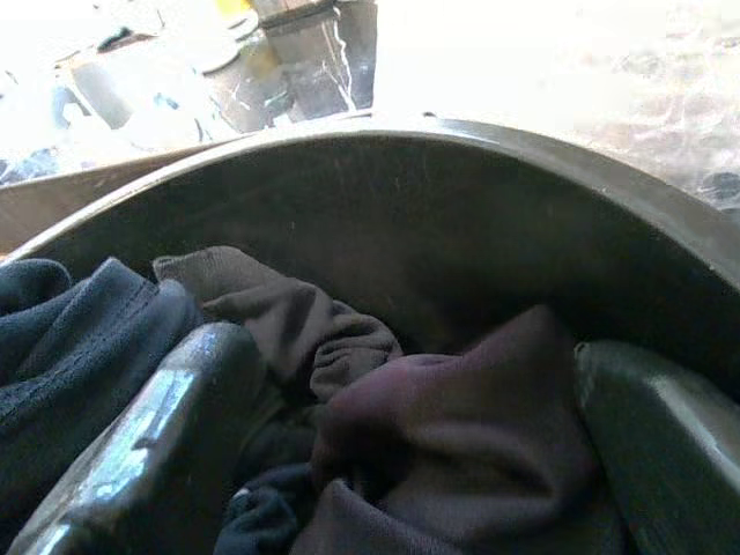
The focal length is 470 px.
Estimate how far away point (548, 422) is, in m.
0.095
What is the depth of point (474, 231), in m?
0.138
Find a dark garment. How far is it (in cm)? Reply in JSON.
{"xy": [445, 453], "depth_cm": 9.6}
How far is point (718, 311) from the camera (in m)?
0.084
